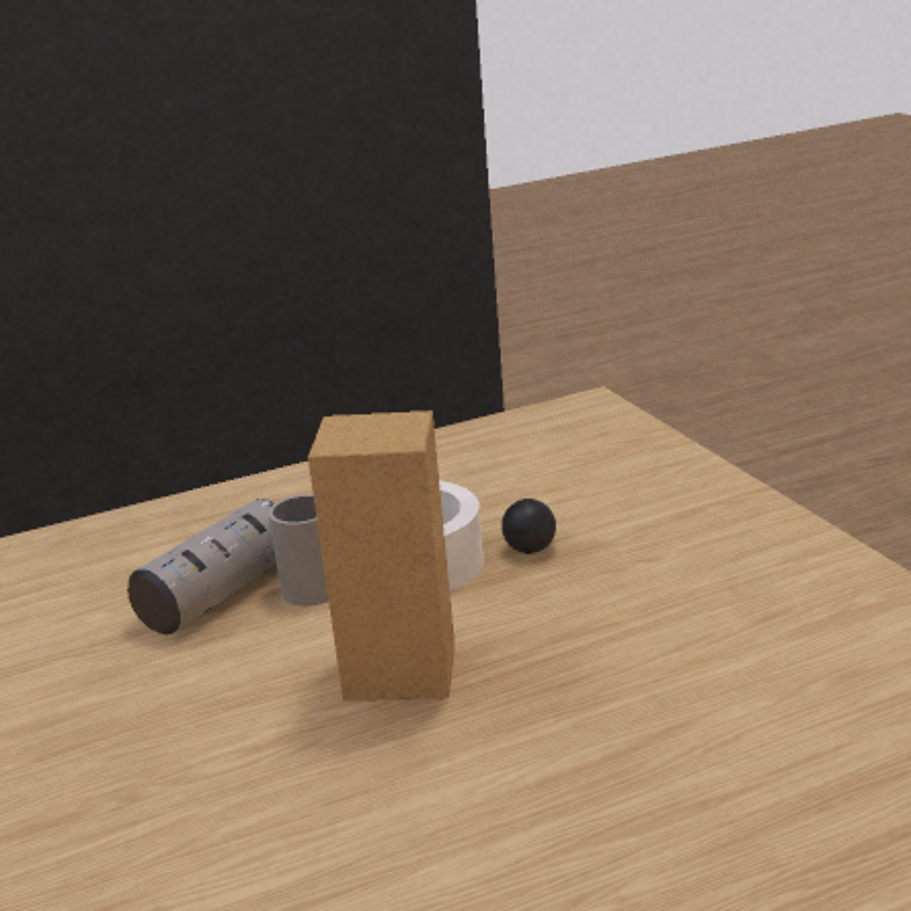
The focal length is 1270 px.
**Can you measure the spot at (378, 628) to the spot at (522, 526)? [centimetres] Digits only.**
20

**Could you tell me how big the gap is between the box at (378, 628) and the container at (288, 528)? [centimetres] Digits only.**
7

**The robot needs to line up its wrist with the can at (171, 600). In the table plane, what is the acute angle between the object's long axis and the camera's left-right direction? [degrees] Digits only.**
55

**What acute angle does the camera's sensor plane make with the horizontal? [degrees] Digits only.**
65

